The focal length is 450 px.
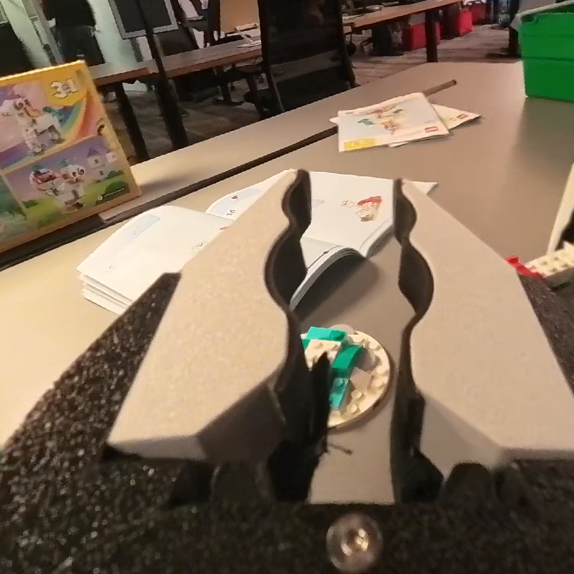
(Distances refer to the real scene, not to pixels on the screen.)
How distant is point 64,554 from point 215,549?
1.9cm

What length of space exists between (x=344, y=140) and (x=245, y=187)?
143mm

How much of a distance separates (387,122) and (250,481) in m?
0.560

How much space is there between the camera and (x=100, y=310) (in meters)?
0.337

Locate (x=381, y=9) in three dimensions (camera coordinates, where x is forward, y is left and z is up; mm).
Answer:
(2921, -678, 1990)

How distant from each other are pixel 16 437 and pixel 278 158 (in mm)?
488

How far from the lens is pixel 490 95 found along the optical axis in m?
0.567

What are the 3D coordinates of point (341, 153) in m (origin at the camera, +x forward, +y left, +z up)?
(0.501, -0.066, 0.158)

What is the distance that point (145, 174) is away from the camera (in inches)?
22.88

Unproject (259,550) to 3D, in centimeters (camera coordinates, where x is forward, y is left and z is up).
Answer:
(5.4, 0.2, -2.8)

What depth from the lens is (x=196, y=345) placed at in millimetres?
83

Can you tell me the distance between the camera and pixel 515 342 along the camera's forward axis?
0.249 feet

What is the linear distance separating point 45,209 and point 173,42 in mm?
5068

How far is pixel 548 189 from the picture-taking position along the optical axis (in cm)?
33.3

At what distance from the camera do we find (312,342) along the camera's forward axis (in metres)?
0.230

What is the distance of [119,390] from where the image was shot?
0.077 meters

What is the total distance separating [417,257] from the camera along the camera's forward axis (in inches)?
3.81
